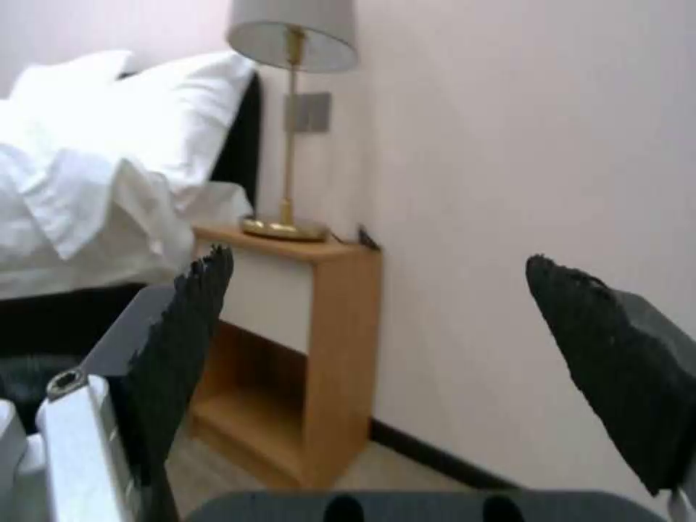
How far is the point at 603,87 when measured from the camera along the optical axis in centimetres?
74.8

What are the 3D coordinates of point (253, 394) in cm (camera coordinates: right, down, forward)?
(-28.7, 29.8, 105.8)

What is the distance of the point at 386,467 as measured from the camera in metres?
0.955

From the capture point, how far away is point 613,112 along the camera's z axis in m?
0.740

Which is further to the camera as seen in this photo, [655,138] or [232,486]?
[232,486]

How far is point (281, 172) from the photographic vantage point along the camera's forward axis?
1207mm

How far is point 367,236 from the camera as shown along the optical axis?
973 millimetres

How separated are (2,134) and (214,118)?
1.715 ft

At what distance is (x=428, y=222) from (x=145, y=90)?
3.122 ft

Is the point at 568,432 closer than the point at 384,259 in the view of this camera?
Yes

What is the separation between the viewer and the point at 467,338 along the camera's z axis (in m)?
0.912

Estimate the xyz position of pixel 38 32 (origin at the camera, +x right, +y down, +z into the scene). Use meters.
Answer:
(-1.793, -0.998, 2.038)

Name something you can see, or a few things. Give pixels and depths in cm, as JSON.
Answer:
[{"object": "lamp", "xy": [290, 130], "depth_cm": 92.4}]

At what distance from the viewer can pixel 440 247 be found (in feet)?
3.094

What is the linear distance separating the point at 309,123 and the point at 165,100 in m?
0.443

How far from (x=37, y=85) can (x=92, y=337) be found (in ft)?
4.088

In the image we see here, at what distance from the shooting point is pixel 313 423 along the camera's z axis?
78.3 cm

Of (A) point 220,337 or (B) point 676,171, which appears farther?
(A) point 220,337
